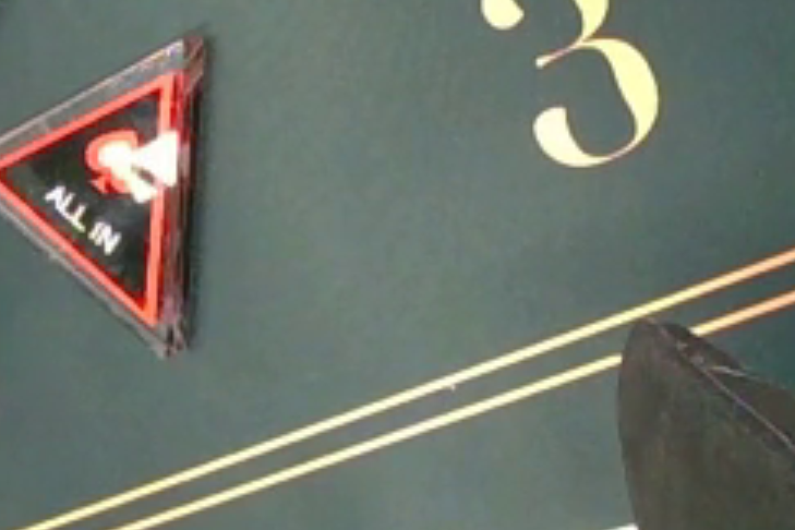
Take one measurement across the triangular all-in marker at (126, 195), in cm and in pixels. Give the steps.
Physical size ≈ 5.5 cm
Opposite edges: (75, 99), (189, 313)
Size in pixels = √((189 - 75)² + (313 - 99)²) = 242 px
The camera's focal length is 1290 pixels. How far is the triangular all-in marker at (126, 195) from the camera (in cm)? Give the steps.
Distance from the camera = focal length × physical size / size in pixels = 1290 × 5.5 / 242 = 29.3 cm
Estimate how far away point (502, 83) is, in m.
0.259
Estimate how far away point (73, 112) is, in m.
0.293
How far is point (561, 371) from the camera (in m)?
0.261
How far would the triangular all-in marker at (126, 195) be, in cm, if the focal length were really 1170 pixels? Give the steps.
Distance from the camera = focal length × physical size / size in pixels = 1170 × 5.5 / 242 = 26.6 cm
